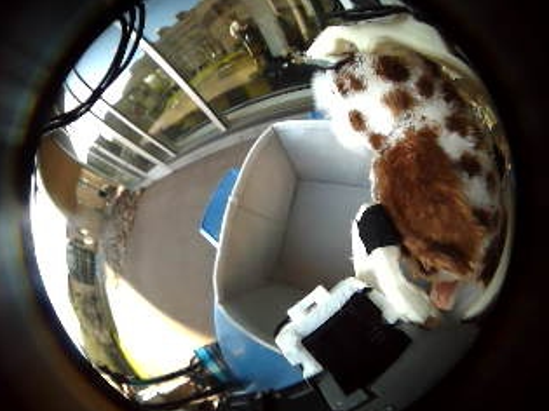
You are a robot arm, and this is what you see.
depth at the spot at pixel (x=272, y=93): 112.7 centimeters
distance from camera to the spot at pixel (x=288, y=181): 22.8 centimeters
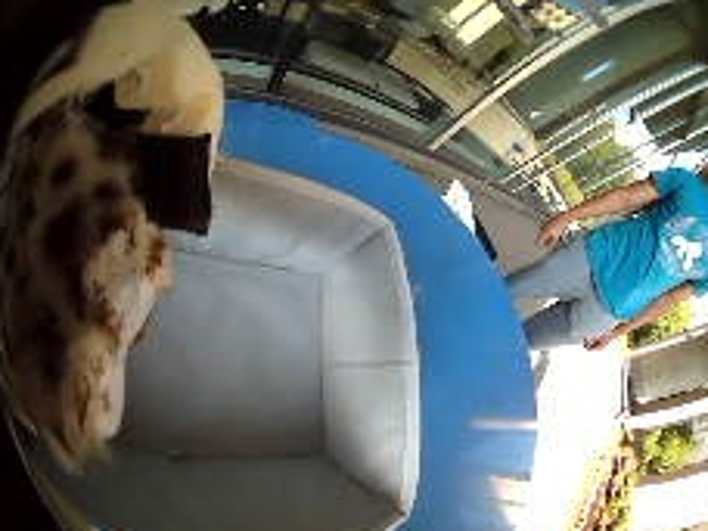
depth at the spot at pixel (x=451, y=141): 183.7 centimeters
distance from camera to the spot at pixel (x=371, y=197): 40.5 centimeters
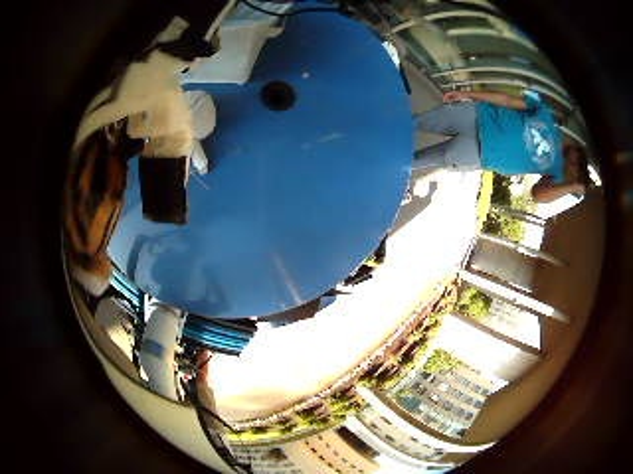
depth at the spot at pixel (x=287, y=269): 35.0 centimeters
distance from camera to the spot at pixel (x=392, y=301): 255.4 centimeters
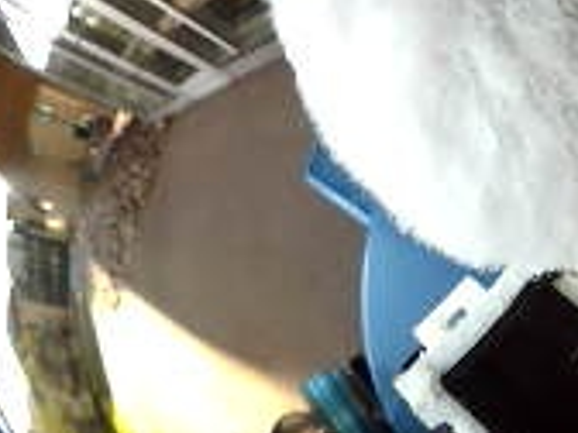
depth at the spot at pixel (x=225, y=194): 223.6 centimeters
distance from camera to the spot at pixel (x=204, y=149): 267.8 centimeters
